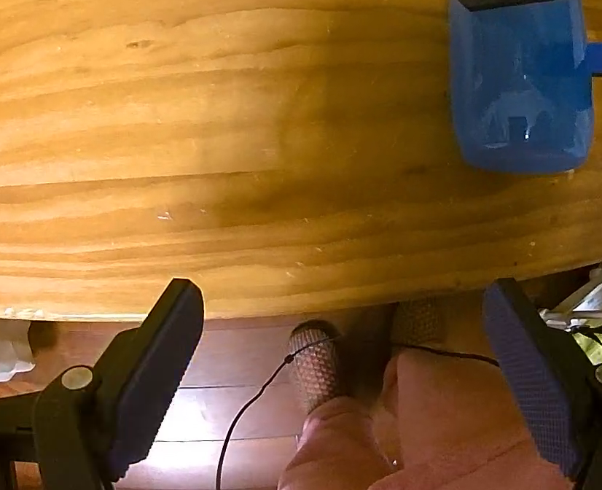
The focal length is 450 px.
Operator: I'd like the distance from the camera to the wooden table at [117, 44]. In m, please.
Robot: Its depth is about 0.193 m.
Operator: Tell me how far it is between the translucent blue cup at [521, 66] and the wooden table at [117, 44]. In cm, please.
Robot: They're about 18.9 cm apart.
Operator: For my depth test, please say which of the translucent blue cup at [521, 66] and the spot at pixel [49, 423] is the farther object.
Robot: I'd go with the translucent blue cup at [521, 66].
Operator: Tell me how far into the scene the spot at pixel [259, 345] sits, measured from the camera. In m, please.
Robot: About 0.898 m.
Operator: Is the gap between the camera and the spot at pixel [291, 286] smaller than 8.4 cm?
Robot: No
